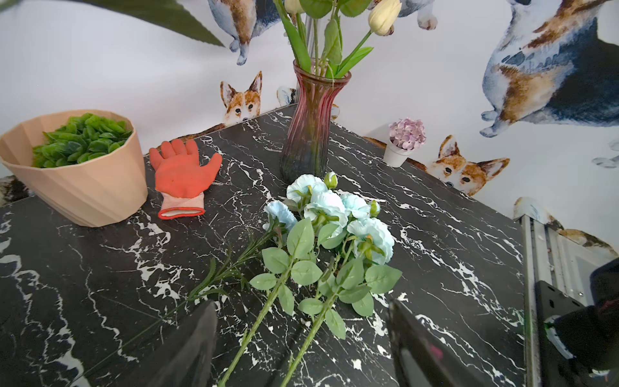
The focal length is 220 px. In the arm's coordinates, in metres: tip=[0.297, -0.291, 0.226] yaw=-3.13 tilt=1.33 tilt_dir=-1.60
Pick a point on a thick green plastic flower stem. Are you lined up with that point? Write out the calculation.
Thick green plastic flower stem: pixel (284, 276)
Spot straight below the gripper: below the image
Offset right in the image ≈ 0.003 m
Offset up in the image ≈ 0.102 m
Image right, in the arm's axes = (cos(yaw), sin(yaw)) = (cos(-3.13), sin(-3.13)) = (-1.000, -0.012)
Image up, in the arm's axes = (-sin(yaw), cos(yaw)) = (0.012, -1.000)
Move = offset right × image right + offset up × image up = 0.003 × (-1.000, -0.012) + 0.102 × (0.012, -1.000) = (-0.002, -0.102) m
Goal = tip + move = (0.297, -0.291) + (-0.002, -0.102) = (0.295, -0.393) m
Distance to move = √((-0.002)² + (-0.102)²) = 0.102 m
Lined up (within 0.02 m)? 0.102 ≥ 0.02, so no
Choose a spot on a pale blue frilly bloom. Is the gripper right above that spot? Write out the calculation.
Pale blue frilly bloom: pixel (368, 226)
Spot straight below the gripper: below the image
Offset right in the image ≈ 0.127 m
Offset up in the image ≈ 0.180 m
Image right, in the arm's axes = (cos(yaw), sin(yaw)) = (cos(-3.13), sin(-3.13)) = (-1.000, -0.012)
Image up, in the arm's axes = (-sin(yaw), cos(yaw)) = (0.012, -1.000)
Move = offset right × image right + offset up × image up = 0.127 × (-1.000, -0.012) + 0.180 × (0.012, -1.000) = (-0.125, -0.182) m
Goal = tip + move = (0.297, -0.291) + (-0.125, -0.182) = (0.172, -0.473) m
Distance to move = √((-0.125)² + (-0.182)²) = 0.221 m
Lined up (within 0.02 m)? 0.221 ≥ 0.02, so no
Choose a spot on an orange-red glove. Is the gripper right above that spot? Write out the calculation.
Orange-red glove: pixel (183, 179)
Spot straight below the gripper: below the image
Offset right in the image ≈ -0.188 m
Offset up in the image ≈ 0.268 m
Image right, in the arm's axes = (cos(yaw), sin(yaw)) = (cos(-3.13), sin(-3.13)) = (-1.000, -0.012)
Image up, in the arm's axes = (-sin(yaw), cos(yaw)) = (0.012, -1.000)
Move = offset right × image right + offset up × image up = -0.188 × (-1.000, -0.012) + 0.268 × (0.012, -1.000) = (0.191, -0.266) m
Goal = tip + move = (0.297, -0.291) + (0.191, -0.266) = (0.488, -0.557) m
Distance to move = √(0.191² + (-0.266)²) = 0.327 m
Lined up (within 0.02 m)? 0.327 ≥ 0.02, so no
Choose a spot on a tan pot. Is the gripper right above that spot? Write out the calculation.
Tan pot: pixel (95, 191)
Spot straight below the gripper: below the image
Offset right in the image ≈ -0.248 m
Offset up in the image ≈ 0.169 m
Image right, in the arm's axes = (cos(yaw), sin(yaw)) = (cos(-3.13), sin(-3.13)) = (-1.000, -0.012)
Image up, in the arm's axes = (-sin(yaw), cos(yaw)) = (0.012, -1.000)
Move = offset right × image right + offset up × image up = -0.248 × (-1.000, -0.012) + 0.169 × (0.012, -1.000) = (0.250, -0.166) m
Goal = tip + move = (0.297, -0.291) + (0.250, -0.166) = (0.547, -0.457) m
Distance to move = √(0.250² + (-0.166)²) = 0.300 m
Lined up (within 0.02 m)? 0.300 ≥ 0.02, so no
